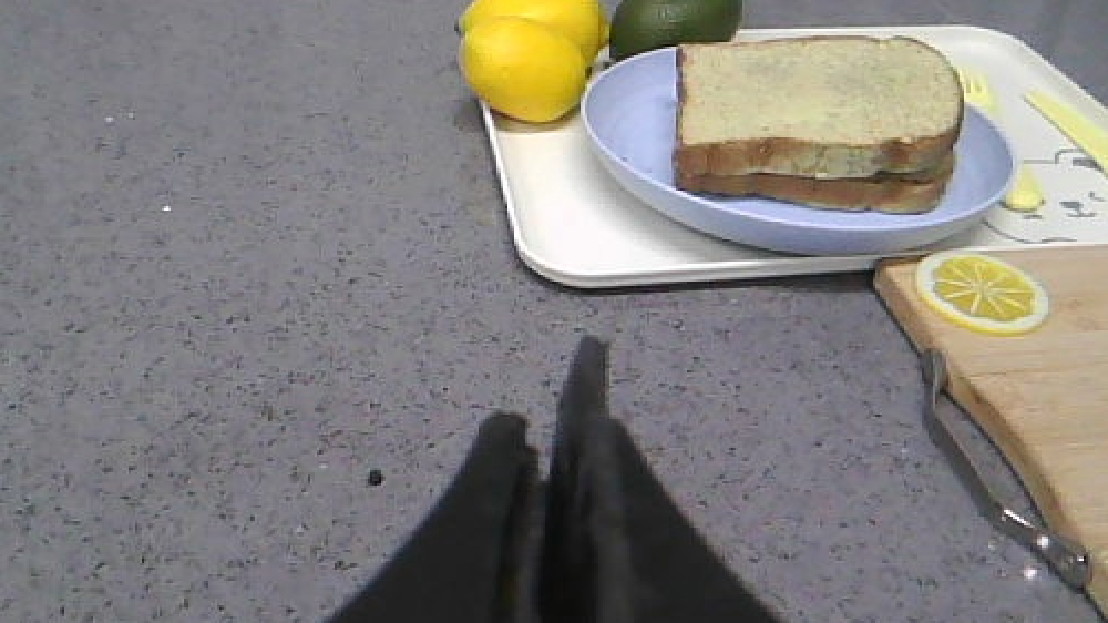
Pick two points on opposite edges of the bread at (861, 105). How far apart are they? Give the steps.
Physical size ≈ 14.1 cm
Opposite edges: (678, 115), (961, 101)
Size in pixels = √((961 − 678)² + (115 − 101)²) = 283 px
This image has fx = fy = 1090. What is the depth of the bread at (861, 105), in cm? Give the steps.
Distance = focal length × physical size / size in pixels = 1090 × 14.1 / 283 = 54.3 cm
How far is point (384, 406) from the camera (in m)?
0.43
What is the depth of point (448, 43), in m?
0.71
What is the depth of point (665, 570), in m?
0.08
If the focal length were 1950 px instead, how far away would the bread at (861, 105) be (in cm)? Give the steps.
Distance = focal length × physical size / size in pixels = 1950 × 14.1 / 283 = 97.2 cm
